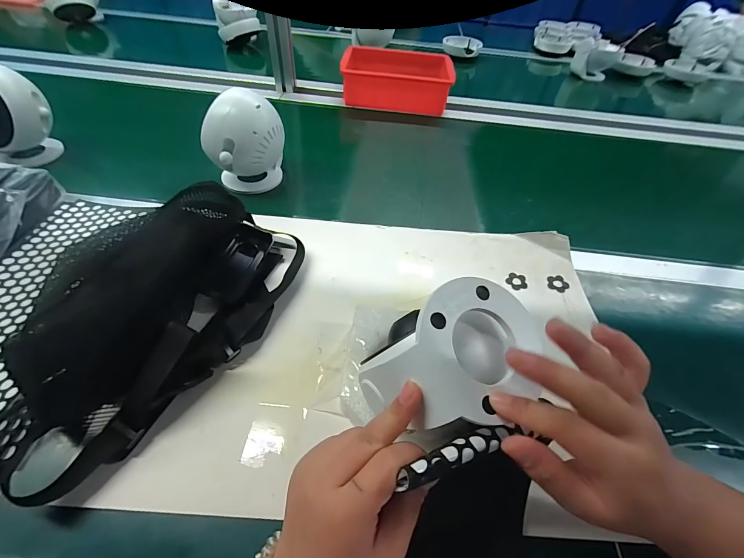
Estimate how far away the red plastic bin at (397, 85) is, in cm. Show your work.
Endpoints: (340, 71), (454, 83)
Actual size ≈ 26.7 cm
Size in pixels = √((454 − 340)² + (83 − 71)²) = 115 px
Focal length ≈ 340 px
Distance = focal length × actual size ÷ size in pixels = 340 × 26.7 ÷ 115 = 78.9 cm
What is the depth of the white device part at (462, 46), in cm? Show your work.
Endpoints: (441, 42), (482, 47)
Actual size ≈ 12.4 cm
Size in pixels = √((482 − 441)² + (47 − 42)²) = 41 px
Distance = focal length × actual size ÷ size in pixels = 340 × 12.4 ÷ 41 = 102.8 cm
